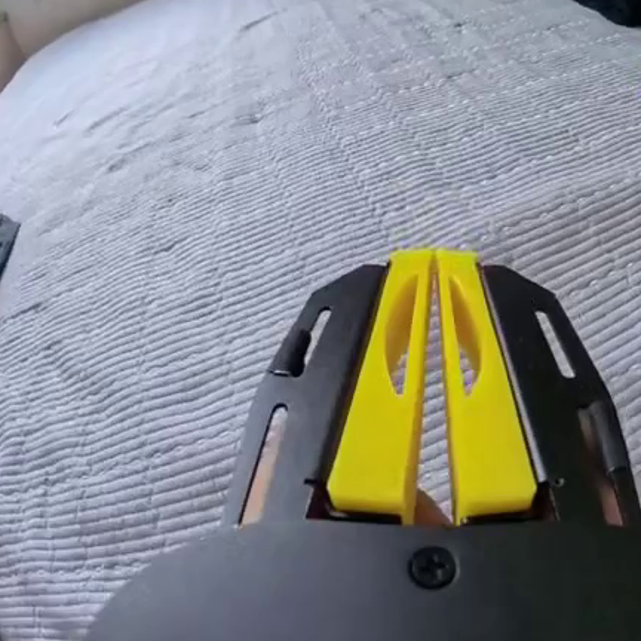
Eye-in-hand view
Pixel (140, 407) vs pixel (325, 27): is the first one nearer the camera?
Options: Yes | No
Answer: Yes
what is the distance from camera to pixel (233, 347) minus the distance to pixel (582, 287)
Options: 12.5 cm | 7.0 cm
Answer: 7.0 cm
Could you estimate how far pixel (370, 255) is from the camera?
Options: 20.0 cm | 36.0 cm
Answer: 36.0 cm
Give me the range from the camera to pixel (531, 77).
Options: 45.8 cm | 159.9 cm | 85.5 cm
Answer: 45.8 cm
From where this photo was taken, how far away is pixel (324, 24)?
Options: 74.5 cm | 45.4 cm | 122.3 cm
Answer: 74.5 cm
